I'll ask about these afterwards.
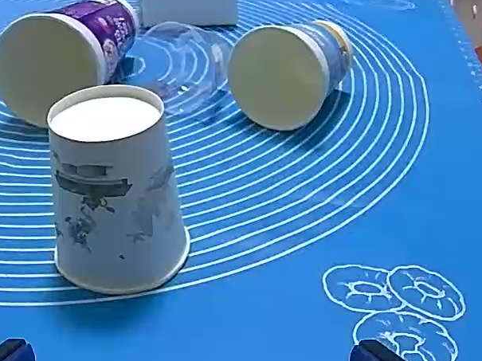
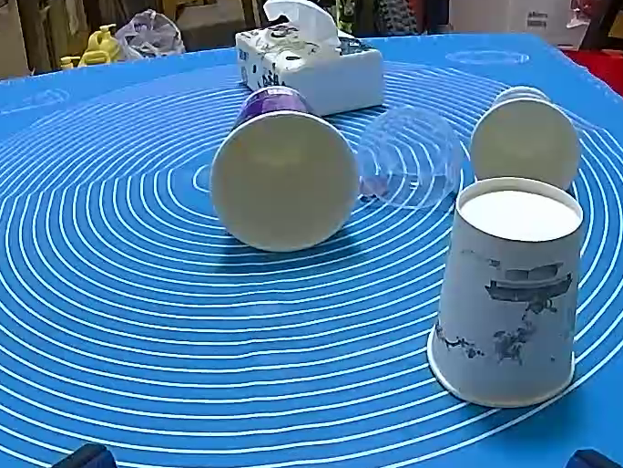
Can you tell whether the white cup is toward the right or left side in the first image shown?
Left
